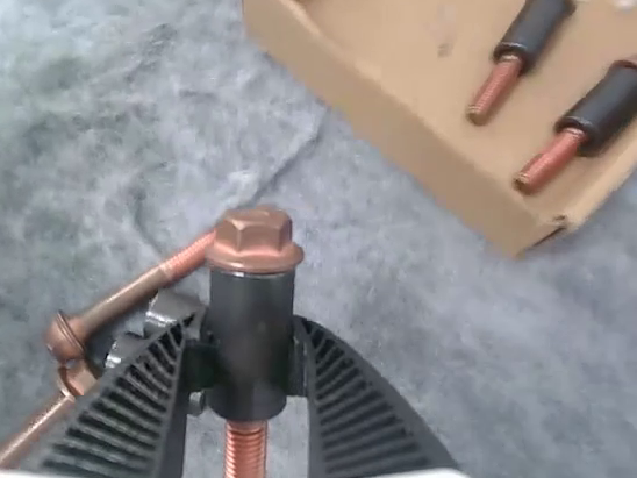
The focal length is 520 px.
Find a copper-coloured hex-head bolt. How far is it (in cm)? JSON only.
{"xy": [255, 244], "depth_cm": 11.1}
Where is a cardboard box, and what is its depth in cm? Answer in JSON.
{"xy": [389, 33], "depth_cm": 23.4}
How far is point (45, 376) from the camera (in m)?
0.182
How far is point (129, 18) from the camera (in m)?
0.245
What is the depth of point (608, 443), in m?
0.169
